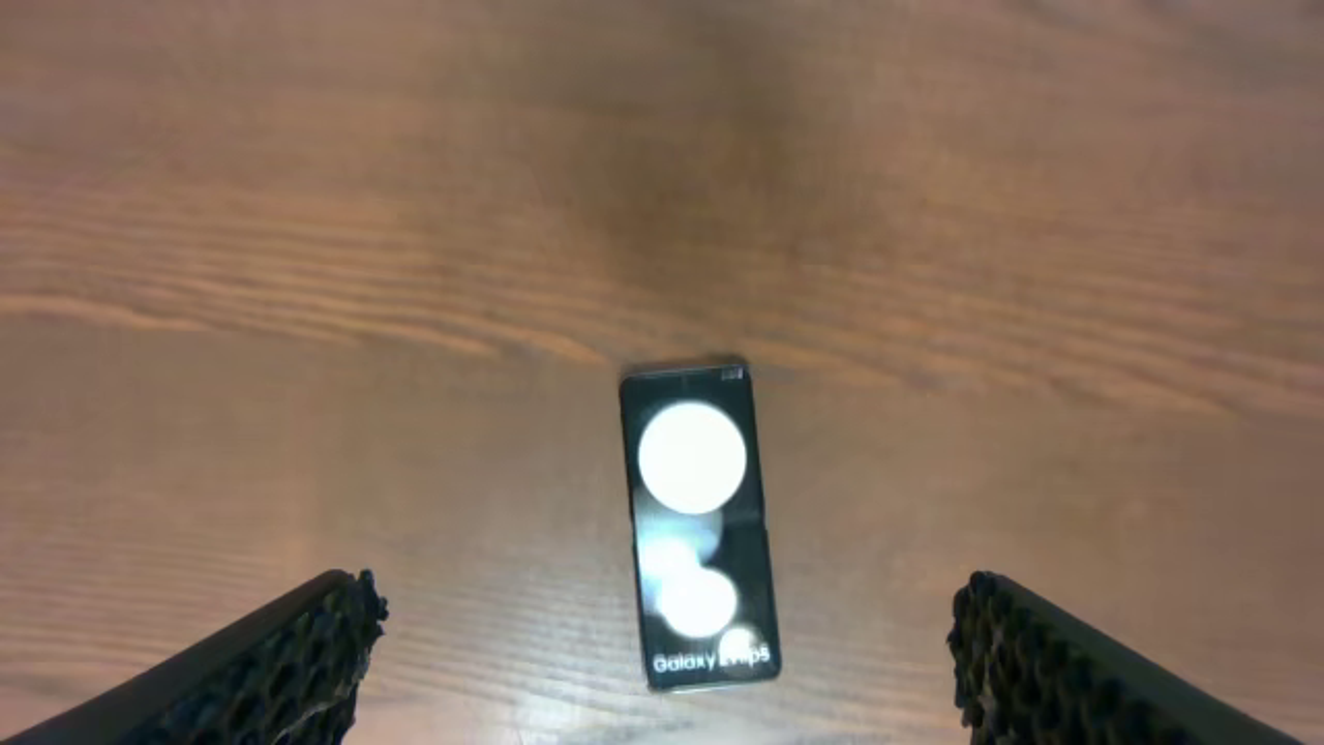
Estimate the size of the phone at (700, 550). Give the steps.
Physical span ≈ 16.1 cm
Opposite edges: (681, 370), (715, 686)
Apparent span = sqrt((715 - 681)^2 + (686 - 370)^2) = 318 px
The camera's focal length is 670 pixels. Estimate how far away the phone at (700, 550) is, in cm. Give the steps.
Depth = focal length * physical span / apparent span = 670 * 16.1 / 318 = 33.9 cm
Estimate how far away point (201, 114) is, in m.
0.376
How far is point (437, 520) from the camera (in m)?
0.352
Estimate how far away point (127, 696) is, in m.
0.060
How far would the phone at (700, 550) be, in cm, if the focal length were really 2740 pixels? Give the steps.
Depth = focal length * physical span / apparent span = 2740 * 16.1 / 318 = 138.7 cm
